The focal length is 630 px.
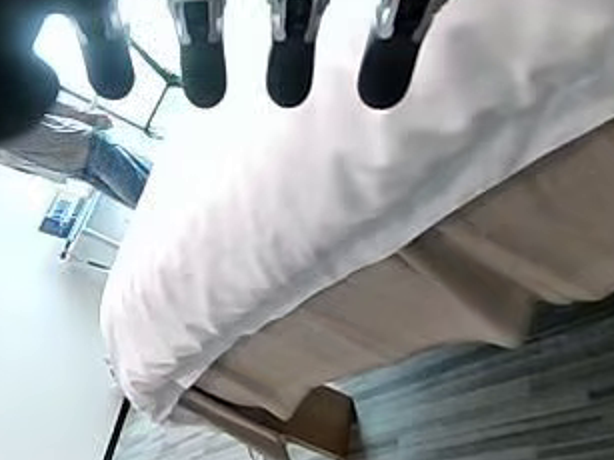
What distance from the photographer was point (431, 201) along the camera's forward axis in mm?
464

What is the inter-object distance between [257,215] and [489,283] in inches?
7.86

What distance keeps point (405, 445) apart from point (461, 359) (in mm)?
166

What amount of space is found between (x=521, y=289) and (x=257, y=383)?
1.459ft

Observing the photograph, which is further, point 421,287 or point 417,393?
point 417,393

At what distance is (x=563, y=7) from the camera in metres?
0.33

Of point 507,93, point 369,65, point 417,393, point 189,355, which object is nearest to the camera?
point 369,65

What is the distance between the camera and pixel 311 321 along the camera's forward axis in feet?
2.33

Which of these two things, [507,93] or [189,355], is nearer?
[507,93]

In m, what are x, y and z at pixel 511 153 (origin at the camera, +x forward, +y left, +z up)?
(0.422, -0.123, 0.048)

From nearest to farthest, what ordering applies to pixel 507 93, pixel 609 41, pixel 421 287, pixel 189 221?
pixel 609 41 < pixel 507 93 < pixel 421 287 < pixel 189 221

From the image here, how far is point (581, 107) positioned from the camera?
15.06 inches

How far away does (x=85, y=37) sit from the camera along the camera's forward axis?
162mm

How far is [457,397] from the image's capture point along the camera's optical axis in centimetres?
102.4

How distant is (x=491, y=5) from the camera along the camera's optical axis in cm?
34.6

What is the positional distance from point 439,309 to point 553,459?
369 mm

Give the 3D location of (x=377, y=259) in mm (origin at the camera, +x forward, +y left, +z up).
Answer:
(546, -56, -24)

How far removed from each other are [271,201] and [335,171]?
7.9cm

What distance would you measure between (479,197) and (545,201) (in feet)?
0.14

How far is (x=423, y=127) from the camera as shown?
0.41 metres

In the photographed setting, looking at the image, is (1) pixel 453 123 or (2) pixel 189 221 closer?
(1) pixel 453 123

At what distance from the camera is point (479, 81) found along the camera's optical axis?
0.38m

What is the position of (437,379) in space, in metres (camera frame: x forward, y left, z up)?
(1.076, -0.200, -0.237)
